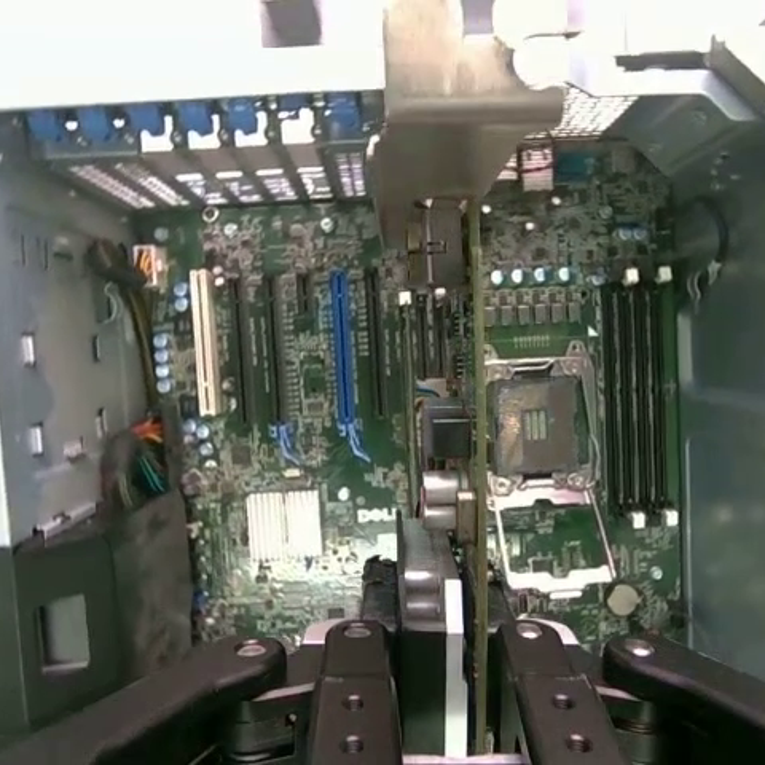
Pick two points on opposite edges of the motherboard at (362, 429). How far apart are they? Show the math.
Physical size ≈ 30.9 cm
Edge pixels: (181, 458), (675, 381)
Size in pixels = √((675 - 181)² + (458 - 381)²) = 500 px
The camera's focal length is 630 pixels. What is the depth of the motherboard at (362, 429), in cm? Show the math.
Distance = focal length × physical size / size in pixels = 630 × 30.9 / 500 = 38.9 cm
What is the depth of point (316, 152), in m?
0.285
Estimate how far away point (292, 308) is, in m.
0.381
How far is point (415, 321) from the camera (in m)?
0.380
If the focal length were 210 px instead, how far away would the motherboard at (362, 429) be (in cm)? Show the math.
Distance = focal length × physical size / size in pixels = 210 × 30.9 / 500 = 13.0 cm
